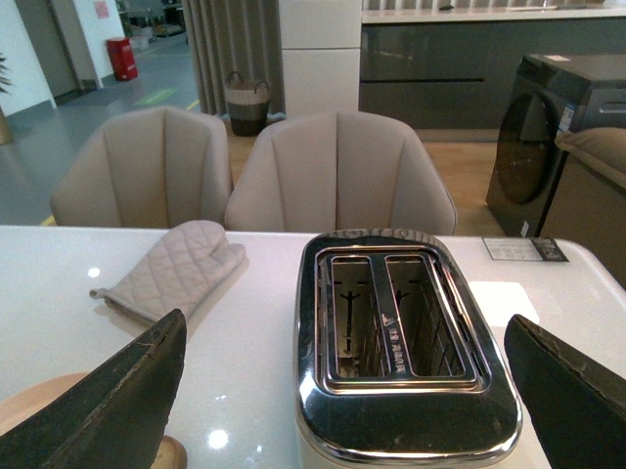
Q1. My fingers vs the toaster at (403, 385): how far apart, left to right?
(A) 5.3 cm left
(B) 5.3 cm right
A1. B

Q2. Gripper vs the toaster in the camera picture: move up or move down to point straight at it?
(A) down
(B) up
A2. A

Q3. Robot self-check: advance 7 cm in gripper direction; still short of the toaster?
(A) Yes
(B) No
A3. A

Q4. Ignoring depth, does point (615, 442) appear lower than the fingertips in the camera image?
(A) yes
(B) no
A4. A

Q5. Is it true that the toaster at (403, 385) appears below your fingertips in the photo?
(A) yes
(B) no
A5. A

